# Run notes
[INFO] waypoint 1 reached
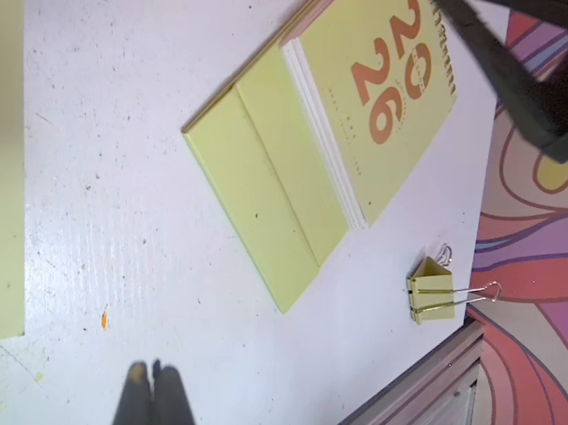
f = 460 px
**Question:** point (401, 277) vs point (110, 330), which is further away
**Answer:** Point (401, 277).

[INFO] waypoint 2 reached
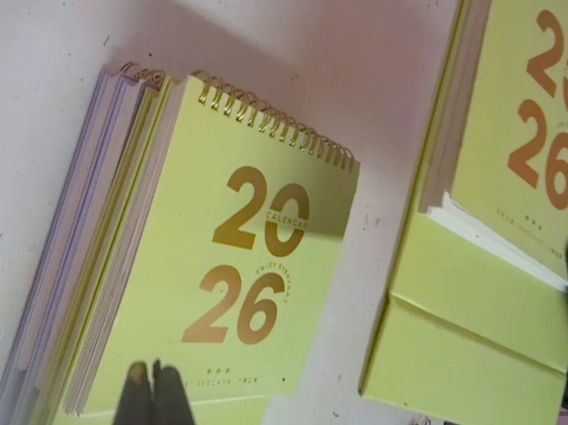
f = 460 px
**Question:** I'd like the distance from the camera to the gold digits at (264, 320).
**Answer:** Approx. 10.3 inches.

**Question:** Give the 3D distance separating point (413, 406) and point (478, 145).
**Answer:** Approx. 4.4 inches.

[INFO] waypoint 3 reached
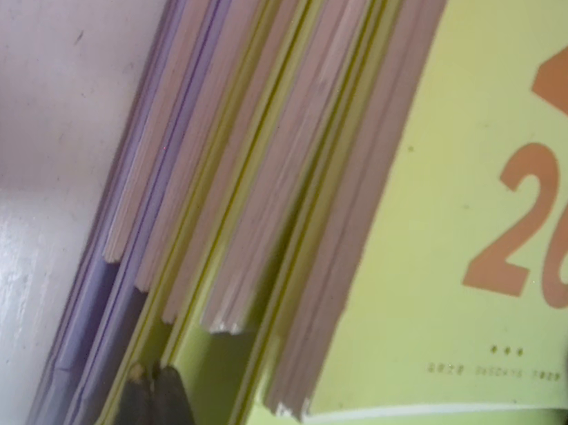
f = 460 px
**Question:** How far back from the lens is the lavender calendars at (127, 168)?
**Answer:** Approx. 4.9 inches.

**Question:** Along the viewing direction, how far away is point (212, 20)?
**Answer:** Approx. 4.5 inches.

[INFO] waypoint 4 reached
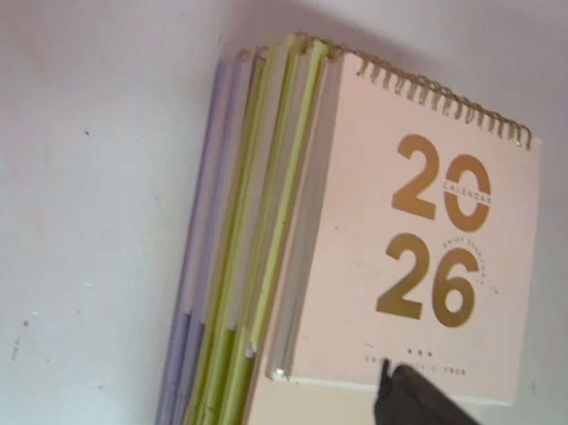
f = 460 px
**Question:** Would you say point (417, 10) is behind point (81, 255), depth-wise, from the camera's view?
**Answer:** Yes.

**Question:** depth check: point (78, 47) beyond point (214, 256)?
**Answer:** No.

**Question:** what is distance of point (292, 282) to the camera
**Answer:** Approx. 8.6 inches.

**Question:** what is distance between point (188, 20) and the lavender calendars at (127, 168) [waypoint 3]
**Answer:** Approx. 1.6 inches.

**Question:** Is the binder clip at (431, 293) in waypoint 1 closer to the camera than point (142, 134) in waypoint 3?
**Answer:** No.

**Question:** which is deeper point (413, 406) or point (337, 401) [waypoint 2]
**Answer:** Point (337, 401).

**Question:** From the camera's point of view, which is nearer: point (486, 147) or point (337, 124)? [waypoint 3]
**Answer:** Point (337, 124).

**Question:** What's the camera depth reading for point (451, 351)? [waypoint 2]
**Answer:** Approx. 10.2 inches.

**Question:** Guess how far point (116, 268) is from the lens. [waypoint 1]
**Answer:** Approx. 8.6 inches.

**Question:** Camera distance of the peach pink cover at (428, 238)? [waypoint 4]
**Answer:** Approx. 10.2 inches.

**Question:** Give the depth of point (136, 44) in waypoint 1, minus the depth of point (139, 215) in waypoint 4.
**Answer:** -2.0 inches.

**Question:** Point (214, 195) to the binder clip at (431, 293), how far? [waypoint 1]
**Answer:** Approx. 10.6 inches.

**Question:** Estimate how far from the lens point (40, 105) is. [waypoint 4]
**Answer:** Approx. 8.0 inches.

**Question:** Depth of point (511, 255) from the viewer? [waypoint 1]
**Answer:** Approx. 23.9 inches.

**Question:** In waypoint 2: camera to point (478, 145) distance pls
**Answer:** Approx. 9.0 inches.

